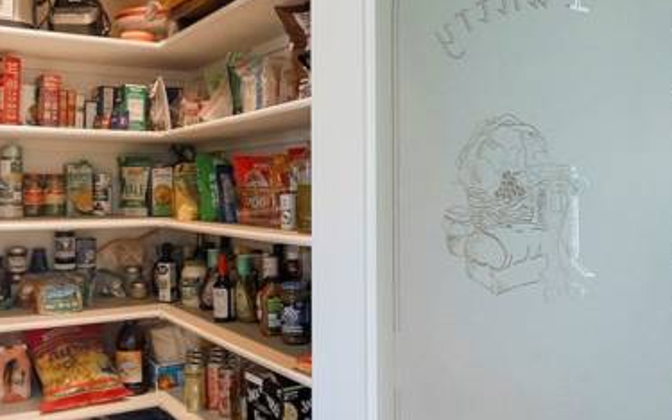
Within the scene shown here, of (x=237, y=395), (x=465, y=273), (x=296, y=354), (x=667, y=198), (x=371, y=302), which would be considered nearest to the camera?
(x=667, y=198)

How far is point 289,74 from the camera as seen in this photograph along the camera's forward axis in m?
1.47

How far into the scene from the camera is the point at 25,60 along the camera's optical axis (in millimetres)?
1871

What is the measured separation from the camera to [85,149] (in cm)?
205

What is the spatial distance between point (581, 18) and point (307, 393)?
1.16 metres

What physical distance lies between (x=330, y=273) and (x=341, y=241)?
0.07 metres

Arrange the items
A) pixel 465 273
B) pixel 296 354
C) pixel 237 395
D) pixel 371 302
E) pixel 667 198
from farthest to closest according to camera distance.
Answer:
pixel 237 395 > pixel 296 354 > pixel 371 302 > pixel 465 273 > pixel 667 198

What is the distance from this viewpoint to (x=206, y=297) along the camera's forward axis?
6.23 ft

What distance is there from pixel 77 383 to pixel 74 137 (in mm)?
874

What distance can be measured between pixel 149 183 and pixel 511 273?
166cm

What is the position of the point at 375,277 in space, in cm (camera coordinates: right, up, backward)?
(5, -11, -90)

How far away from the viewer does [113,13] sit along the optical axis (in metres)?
2.09

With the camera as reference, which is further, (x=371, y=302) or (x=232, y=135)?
(x=232, y=135)

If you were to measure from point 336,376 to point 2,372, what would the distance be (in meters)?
1.39

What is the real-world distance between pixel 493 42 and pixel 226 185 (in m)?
1.23

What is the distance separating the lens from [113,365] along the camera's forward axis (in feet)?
6.64

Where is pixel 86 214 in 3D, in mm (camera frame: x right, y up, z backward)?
(-959, -15, -1961)

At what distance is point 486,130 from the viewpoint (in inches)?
28.2

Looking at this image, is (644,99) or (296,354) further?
(296,354)

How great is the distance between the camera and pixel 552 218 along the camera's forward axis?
643 millimetres

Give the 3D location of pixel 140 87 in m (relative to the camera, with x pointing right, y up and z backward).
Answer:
(-0.75, 0.47, -1.96)

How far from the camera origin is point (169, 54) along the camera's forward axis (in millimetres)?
1968

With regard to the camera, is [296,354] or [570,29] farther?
[296,354]
